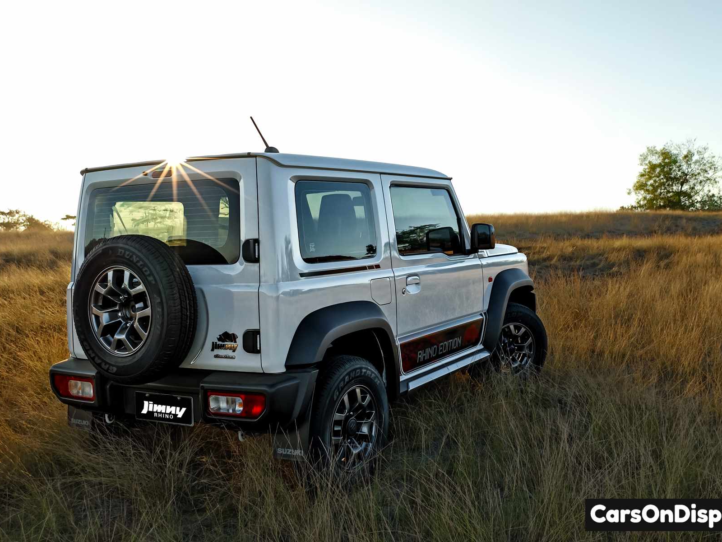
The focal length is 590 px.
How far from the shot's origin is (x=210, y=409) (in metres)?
2.83

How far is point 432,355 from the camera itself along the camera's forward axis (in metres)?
4.10

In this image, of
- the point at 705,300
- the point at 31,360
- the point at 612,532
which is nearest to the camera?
the point at 612,532

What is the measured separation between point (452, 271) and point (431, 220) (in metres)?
0.41

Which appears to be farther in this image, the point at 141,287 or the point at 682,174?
the point at 682,174

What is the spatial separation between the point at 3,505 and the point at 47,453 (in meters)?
0.48

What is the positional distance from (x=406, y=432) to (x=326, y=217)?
5.48 ft

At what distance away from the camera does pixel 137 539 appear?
2.77m

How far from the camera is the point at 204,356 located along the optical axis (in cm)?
296

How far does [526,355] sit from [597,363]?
0.83 metres

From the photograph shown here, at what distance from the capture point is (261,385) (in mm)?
2751

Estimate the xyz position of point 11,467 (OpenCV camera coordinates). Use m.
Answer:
(-2.16, 1.21, 3.63)

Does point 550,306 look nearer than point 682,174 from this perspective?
Yes

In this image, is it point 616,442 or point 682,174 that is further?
point 682,174

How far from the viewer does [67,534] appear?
2.89 metres

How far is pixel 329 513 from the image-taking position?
2769 mm

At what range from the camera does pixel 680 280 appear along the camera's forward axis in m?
9.00

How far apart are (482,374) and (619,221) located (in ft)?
63.9

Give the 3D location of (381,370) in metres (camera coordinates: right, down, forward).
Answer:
(0.13, 0.62, 3.69)

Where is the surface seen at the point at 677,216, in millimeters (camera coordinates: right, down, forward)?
(13154, -2264, 24340)

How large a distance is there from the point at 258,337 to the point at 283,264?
14.7 inches

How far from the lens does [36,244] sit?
1640 centimetres

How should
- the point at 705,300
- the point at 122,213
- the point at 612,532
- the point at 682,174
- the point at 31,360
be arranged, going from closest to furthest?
the point at 612,532 → the point at 122,213 → the point at 31,360 → the point at 705,300 → the point at 682,174
